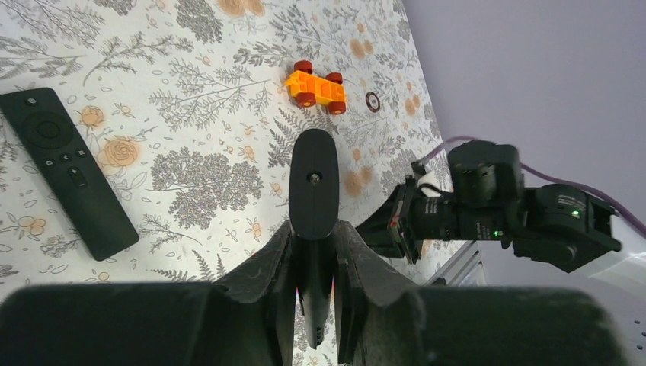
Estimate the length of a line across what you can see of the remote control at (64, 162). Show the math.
Physical size ≈ 15.0 cm
Opposite edges: (22, 91), (118, 252)
Size in the image = √((118 - 22)² + (252 - 91)²) = 187 px
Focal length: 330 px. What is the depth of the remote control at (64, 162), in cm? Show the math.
Depth = focal length · physical size / size in the image = 330 · 15.0 / 187 = 26.5 cm
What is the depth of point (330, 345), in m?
0.45
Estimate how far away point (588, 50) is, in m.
0.60
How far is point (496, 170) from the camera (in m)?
0.35
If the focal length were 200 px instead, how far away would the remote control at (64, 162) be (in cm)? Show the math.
Depth = focal length · physical size / size in the image = 200 · 15.0 / 187 = 16.0 cm
